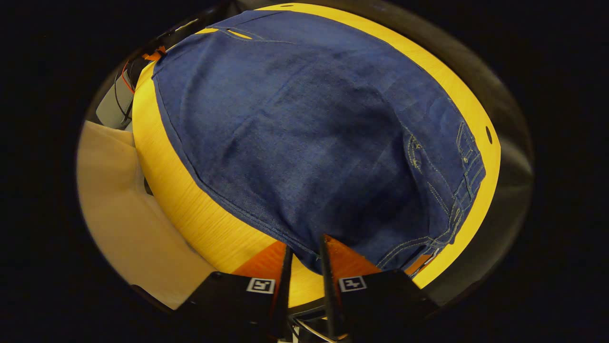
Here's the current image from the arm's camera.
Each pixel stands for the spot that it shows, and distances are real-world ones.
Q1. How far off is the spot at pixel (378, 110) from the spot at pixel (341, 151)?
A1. 2.4 in

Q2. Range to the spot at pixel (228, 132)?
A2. 4.6 in

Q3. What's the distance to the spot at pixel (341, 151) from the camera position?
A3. 4.7 in

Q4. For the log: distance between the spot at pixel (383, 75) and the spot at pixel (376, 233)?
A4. 7.3 in

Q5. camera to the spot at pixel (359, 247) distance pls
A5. 4.8 in

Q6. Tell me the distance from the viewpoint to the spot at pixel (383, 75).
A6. 4.6 in

